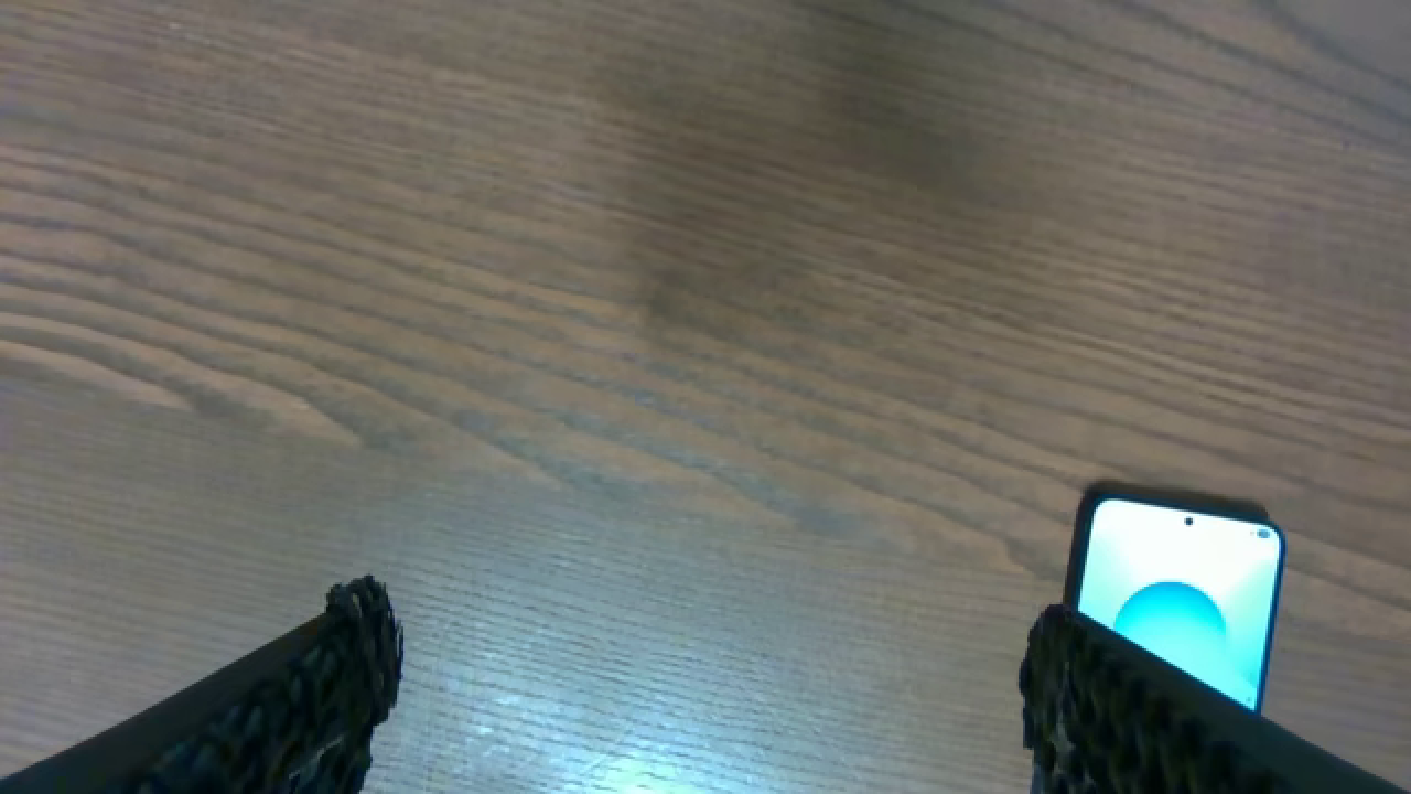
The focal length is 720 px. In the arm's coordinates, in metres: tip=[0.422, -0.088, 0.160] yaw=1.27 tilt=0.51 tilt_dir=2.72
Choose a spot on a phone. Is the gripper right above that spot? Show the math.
Phone: at (1178, 552)
Where the gripper would land: (676, 514)
Gap right in the picture ≈ 0.185 m
Gap up in the picture ≈ -0.014 m
Picture right, in the arm's axes = (cos(yaw), sin(yaw)) = (cos(1.27), sin(1.27)) = (0.296, 0.955)
Picture up, in the arm's axes = (-sin(yaw), cos(yaw)) = (-0.955, 0.296)
Move = gap right × picture right + gap up × picture up = 0.185 × (0.296, 0.955) + (-0.014) × (-0.955, 0.296) = (0.068, 0.173) m
Target = tip + move = (0.422, -0.088) + (0.068, 0.173) = (0.490, 0.085) m
Length of the move = √(0.068² + 0.173²) = 0.186 m
Lined up (within 0.02 m)? 0.186 ≥ 0.02, so no
